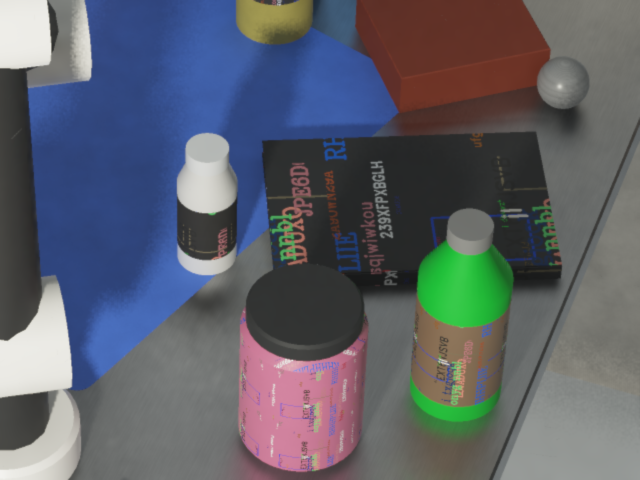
How far off is the book from whoever took this picture?
2.11 m
How far back from the lens is the bottle at 461,321?
1.91 m
Judging by the image, how wide do you think the ball is?
0.04 m
check: width of the bottle at 461,321 < 0.05 m? True or false?
false
What's the distance between the book at 406,202 and the ball at 563,82?
0.16 m
